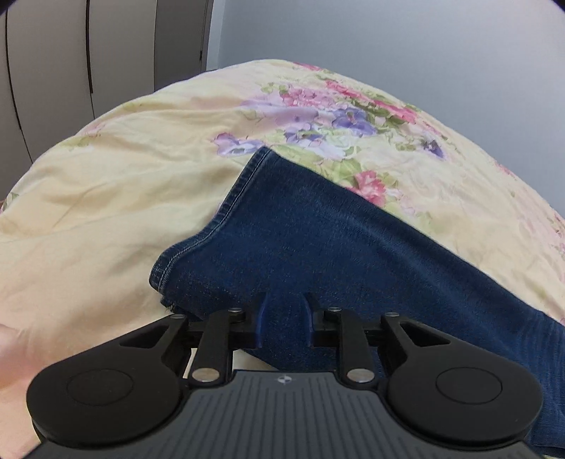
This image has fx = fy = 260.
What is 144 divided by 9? 16
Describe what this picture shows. A dark blue piece of clothing lies on a cream bedspread printed with pink and purple flowers, with black gripper fingers in the foreground.
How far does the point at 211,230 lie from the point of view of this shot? Its depth is about 217 mm.
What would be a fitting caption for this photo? Gripper reaching toward navy clothing on a bed
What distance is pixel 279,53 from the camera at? The camera is 1877 mm from pixel 279,53.
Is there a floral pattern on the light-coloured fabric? Yes, there is
